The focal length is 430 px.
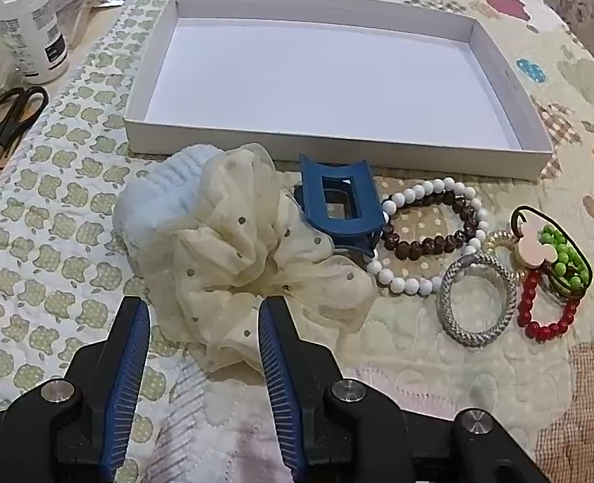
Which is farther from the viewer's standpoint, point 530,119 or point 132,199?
point 530,119

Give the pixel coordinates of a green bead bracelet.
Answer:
[565, 254]

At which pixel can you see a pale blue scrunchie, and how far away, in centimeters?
(163, 190), 23.7 centimeters

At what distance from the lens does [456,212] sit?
302 mm

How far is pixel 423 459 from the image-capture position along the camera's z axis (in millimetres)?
73

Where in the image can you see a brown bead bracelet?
(424, 247)

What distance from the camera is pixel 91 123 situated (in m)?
0.308

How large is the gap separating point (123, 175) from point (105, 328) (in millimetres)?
118

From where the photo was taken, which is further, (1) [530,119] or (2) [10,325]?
(1) [530,119]

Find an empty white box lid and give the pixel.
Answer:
(516, 151)

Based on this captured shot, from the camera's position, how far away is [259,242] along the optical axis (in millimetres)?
224

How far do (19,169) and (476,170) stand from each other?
350 mm

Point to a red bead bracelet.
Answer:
(547,324)

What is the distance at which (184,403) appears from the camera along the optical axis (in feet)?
0.697

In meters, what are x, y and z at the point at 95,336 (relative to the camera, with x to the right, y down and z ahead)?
(-0.112, 0.057, 0.223)

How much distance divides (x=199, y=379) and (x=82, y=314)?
0.262 ft

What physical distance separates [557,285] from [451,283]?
8.9 cm

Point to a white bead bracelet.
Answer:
[410,285]

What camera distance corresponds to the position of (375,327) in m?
0.251

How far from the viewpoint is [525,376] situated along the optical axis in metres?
0.241

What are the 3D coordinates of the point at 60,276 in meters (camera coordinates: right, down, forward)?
(-0.145, 0.025, 0.239)

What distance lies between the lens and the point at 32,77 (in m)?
0.325

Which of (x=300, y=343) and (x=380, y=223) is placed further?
(x=380, y=223)
